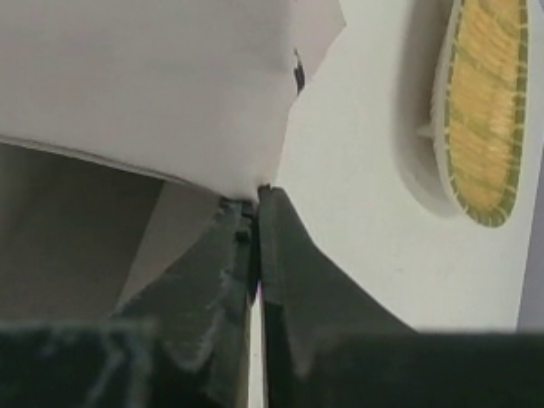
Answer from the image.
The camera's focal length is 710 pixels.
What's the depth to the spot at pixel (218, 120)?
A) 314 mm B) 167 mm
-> B)
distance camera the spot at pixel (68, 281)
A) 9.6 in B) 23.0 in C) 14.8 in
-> A)
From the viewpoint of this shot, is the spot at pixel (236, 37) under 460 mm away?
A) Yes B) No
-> A)
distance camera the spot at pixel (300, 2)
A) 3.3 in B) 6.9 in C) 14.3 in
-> C)
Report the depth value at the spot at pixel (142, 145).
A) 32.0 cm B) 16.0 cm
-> B)
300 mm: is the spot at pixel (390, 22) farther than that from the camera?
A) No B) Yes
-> B)
